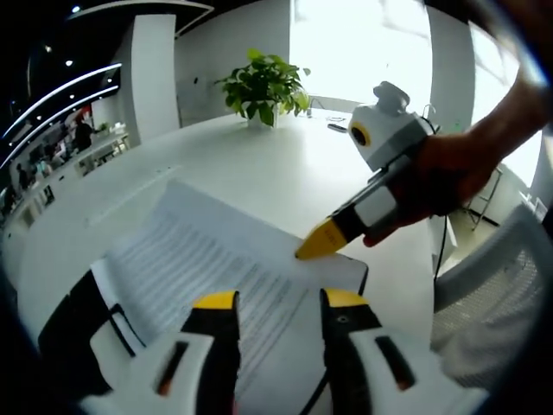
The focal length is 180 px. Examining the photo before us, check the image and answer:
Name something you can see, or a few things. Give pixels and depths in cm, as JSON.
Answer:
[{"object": "white pillar", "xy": [154, 82], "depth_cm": 163.4}, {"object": "potted plant", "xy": [263, 82], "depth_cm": 57.5}]

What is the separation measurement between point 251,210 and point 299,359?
207 millimetres

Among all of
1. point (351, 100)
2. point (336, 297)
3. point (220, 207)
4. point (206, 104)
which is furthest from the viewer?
point (206, 104)

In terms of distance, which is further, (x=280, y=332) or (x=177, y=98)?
(x=177, y=98)

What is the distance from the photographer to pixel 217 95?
2.470m

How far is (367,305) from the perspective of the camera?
0.267 ft

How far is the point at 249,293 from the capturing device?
153mm

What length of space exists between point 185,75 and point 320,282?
391.6 cm

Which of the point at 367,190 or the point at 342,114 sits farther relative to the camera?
the point at 342,114

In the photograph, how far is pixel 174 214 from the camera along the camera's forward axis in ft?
0.803

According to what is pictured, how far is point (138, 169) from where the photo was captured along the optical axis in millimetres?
433

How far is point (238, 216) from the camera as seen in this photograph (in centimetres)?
24.4

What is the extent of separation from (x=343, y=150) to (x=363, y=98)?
184.0cm

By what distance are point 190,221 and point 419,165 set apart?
0.274m

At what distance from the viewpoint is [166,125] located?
2.167m

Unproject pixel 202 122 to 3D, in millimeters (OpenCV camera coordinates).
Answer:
(-497, -549, 1009)

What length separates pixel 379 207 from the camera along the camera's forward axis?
0.396 feet

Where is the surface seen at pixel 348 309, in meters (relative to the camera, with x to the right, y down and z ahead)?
(0.037, 0.055, 0.081)
